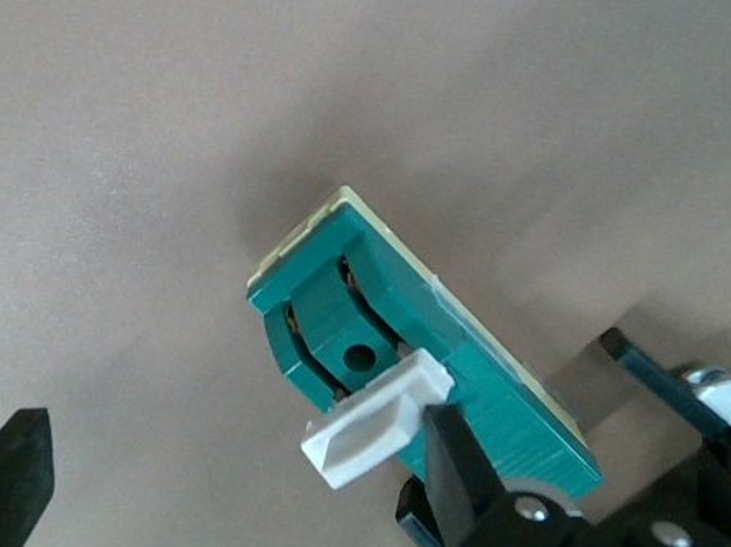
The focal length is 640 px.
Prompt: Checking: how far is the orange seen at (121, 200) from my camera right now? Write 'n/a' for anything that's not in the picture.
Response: n/a

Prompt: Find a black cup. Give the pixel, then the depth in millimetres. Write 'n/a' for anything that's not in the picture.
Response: n/a

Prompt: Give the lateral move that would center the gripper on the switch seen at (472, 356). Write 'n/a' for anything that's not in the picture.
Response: Something like 68 millimetres to the right.

